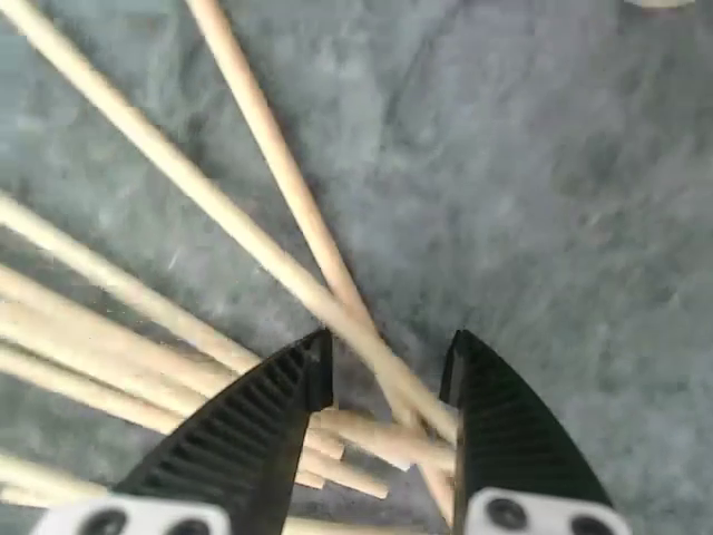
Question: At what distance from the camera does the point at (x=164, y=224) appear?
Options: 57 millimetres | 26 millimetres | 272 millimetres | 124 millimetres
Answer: 124 millimetres

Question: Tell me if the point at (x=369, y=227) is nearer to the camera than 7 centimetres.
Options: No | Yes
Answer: No

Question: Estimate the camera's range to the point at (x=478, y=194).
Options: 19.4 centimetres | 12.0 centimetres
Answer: 12.0 centimetres

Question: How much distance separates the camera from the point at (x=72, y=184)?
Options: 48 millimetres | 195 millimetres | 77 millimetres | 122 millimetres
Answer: 122 millimetres

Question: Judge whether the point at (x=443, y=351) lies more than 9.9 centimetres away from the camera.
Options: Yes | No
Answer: Yes

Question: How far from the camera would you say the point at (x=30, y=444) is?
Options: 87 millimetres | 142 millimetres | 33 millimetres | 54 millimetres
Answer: 142 millimetres

